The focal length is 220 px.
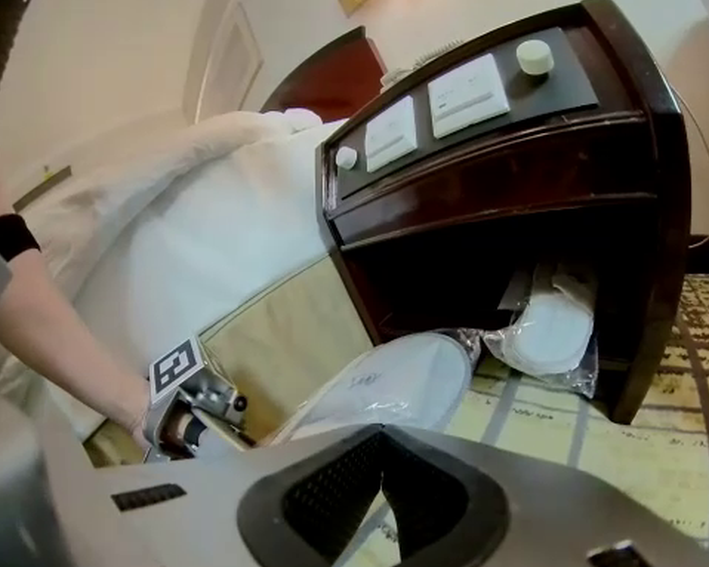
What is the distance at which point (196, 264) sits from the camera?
0.33 meters

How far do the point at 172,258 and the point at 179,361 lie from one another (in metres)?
0.20

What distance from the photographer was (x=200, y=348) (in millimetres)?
210

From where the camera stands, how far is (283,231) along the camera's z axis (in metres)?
0.43

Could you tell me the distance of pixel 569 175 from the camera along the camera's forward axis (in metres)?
0.14

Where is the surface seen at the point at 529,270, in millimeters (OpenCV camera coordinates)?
(376, -38, 406)

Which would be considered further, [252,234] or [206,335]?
[252,234]

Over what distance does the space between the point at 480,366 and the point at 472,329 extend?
11.8cm

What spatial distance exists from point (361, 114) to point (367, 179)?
0.397 ft

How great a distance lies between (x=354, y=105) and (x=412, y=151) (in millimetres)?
740

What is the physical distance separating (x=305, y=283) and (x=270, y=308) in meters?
0.09

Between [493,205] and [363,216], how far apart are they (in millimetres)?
202

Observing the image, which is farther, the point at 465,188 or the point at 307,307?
the point at 307,307

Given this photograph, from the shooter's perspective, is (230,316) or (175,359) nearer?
(175,359)

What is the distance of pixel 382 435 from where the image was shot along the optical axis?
3.51 inches

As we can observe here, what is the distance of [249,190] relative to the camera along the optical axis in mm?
389

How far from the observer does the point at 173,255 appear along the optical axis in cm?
30.8

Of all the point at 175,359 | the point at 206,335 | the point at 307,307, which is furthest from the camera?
the point at 307,307

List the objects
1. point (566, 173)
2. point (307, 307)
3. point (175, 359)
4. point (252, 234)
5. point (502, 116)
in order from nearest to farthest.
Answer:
point (566, 173) < point (502, 116) < point (175, 359) < point (252, 234) < point (307, 307)

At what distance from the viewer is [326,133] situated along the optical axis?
0.52 m

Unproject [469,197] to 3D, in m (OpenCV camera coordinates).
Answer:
(0.126, -0.099, 0.226)

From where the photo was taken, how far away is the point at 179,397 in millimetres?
161

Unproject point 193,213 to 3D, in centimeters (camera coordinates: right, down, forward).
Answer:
(-26.2, -11.7, 32.7)
